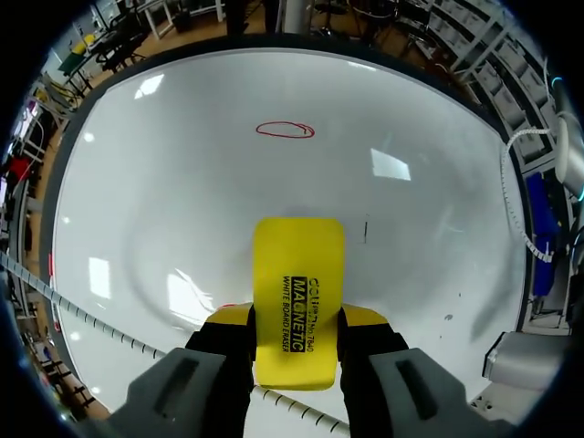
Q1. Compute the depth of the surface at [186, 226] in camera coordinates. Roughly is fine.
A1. 14cm

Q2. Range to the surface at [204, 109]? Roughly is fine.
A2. 16cm

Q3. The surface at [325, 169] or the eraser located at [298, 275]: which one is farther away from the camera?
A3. The surface at [325, 169]

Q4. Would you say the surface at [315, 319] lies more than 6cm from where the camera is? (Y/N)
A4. Y

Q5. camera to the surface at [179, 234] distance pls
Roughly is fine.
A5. 13cm

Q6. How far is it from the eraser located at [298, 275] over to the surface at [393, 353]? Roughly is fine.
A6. 6cm

